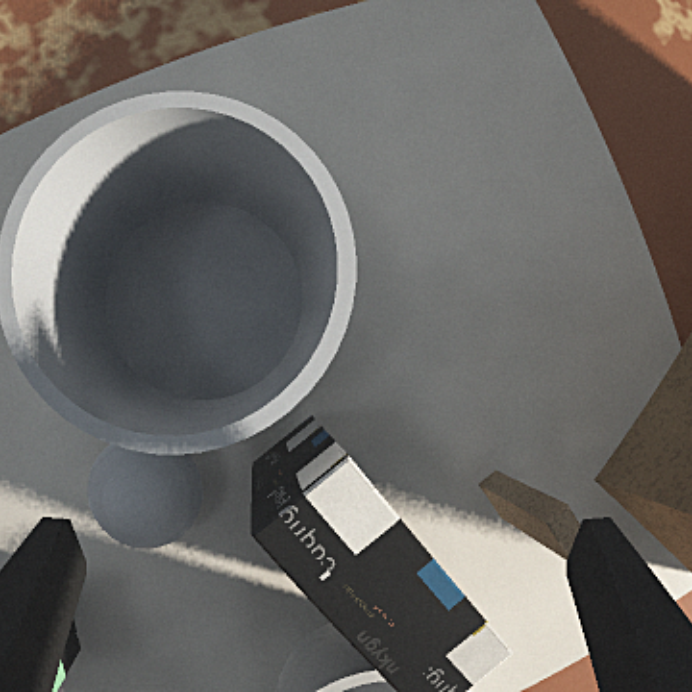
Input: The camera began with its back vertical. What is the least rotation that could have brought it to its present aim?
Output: 82°
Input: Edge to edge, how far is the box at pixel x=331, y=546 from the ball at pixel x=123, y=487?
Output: 1.9 cm
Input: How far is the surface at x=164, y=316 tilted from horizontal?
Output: 0°
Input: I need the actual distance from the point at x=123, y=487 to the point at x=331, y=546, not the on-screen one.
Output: 8.9 cm
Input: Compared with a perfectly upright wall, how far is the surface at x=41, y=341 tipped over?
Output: 1°
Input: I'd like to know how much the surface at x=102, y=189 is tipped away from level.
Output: 89°
